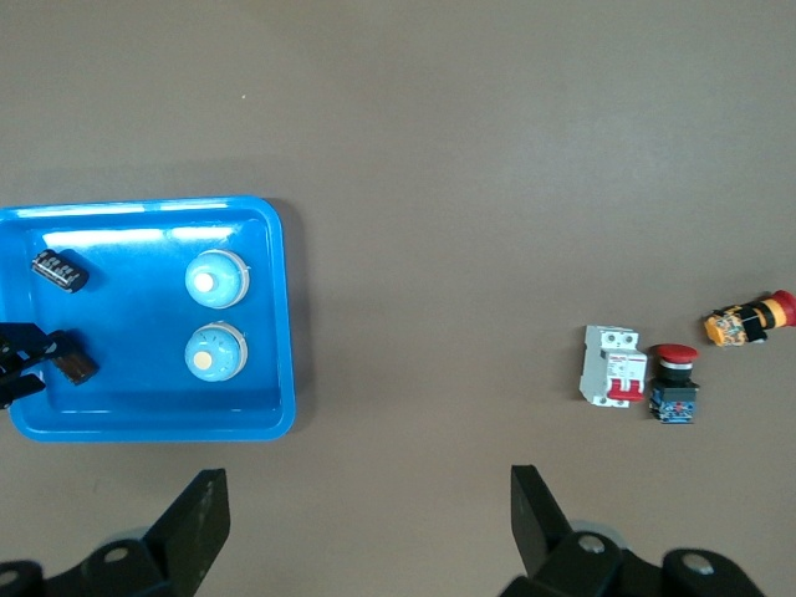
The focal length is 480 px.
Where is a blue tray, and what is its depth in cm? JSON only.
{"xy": [133, 317], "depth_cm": 54.2}
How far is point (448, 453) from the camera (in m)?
0.541
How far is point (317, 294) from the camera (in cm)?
52.6
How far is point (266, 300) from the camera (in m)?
0.528
